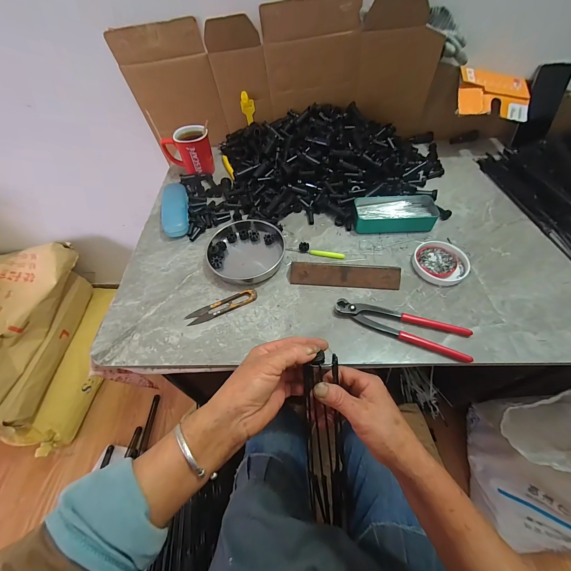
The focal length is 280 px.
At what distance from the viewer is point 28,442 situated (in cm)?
98.9

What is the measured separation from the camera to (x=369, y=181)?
24.13 inches

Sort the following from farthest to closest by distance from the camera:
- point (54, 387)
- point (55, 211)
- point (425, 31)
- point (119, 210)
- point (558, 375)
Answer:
point (119, 210) → point (55, 211) → point (54, 387) → point (558, 375) → point (425, 31)

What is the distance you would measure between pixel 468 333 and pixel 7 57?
178.6cm

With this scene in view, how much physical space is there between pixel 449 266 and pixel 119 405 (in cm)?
125.7

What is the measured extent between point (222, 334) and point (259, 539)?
12.35 inches

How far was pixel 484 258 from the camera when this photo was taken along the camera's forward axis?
0.507 meters

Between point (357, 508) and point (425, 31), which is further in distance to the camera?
point (425, 31)

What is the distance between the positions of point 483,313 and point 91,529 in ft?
1.764

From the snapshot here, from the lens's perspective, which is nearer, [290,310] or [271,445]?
[290,310]

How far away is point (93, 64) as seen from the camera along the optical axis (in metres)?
1.256

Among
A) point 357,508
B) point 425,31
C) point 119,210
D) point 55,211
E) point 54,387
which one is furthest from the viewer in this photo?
point 119,210

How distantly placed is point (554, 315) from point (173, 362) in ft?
1.963

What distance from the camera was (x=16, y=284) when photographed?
1034 millimetres

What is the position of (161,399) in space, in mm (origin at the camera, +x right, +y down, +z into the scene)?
(-521, 476, 1159)

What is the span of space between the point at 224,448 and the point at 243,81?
0.754 metres

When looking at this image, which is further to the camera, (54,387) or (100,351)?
(54,387)

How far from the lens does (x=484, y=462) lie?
2.895ft

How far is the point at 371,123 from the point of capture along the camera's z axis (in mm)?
680

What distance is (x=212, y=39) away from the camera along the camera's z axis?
1.909ft

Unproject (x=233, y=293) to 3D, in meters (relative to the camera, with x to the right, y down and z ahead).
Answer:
(-0.088, 0.014, 0.469)

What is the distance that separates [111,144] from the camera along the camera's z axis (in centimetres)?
143.2

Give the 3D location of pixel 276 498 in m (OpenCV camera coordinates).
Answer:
(-0.016, 0.355, 0.460)
